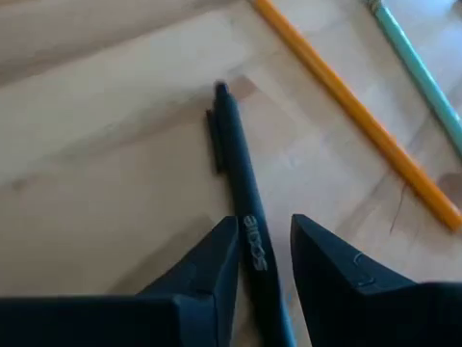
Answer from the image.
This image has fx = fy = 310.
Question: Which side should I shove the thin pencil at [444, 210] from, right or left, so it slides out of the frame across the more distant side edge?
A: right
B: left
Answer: A

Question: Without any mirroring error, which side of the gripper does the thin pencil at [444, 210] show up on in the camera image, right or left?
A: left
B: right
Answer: B

